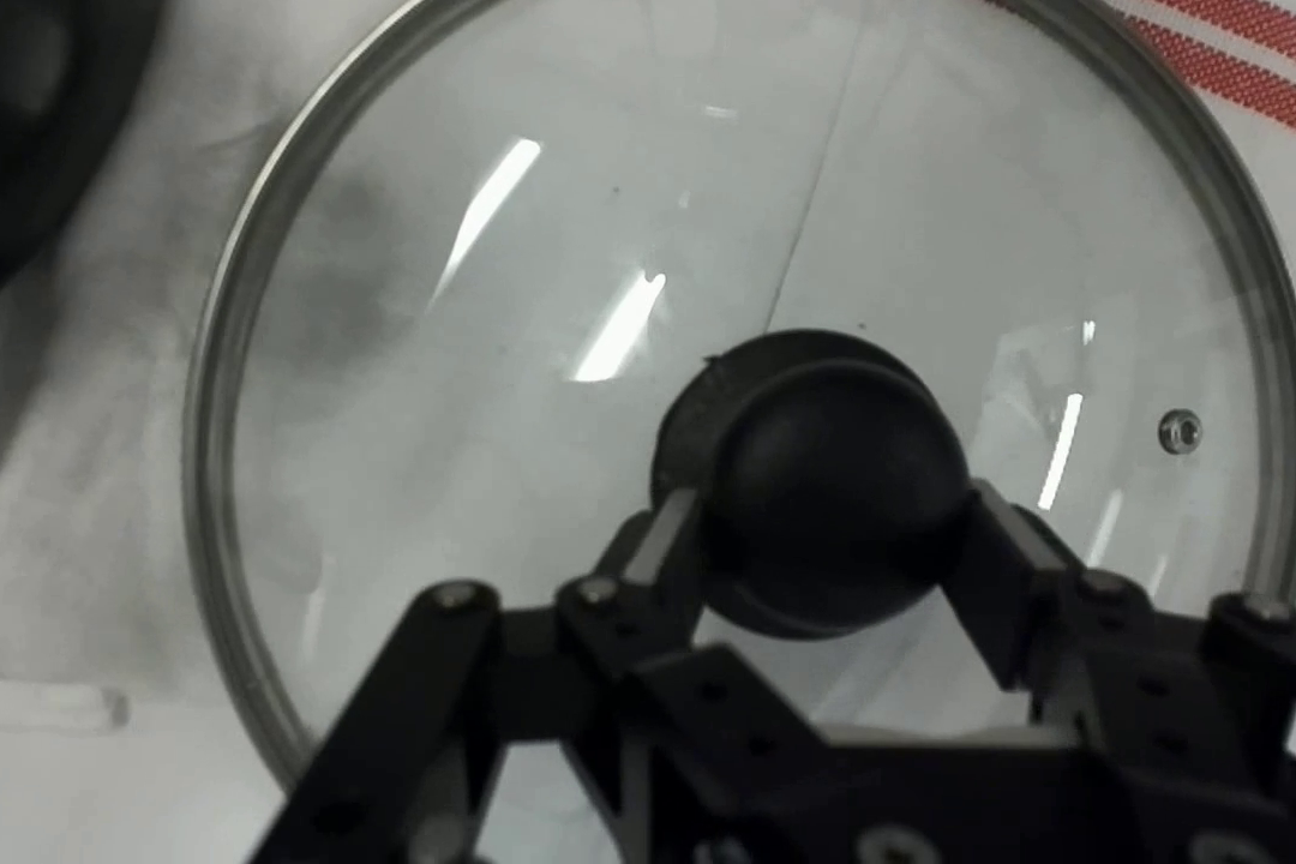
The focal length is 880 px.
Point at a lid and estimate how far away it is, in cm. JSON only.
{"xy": [588, 187], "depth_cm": 19.6}
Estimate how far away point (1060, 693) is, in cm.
10.8
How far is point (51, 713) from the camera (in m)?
0.19
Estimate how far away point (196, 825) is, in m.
0.20
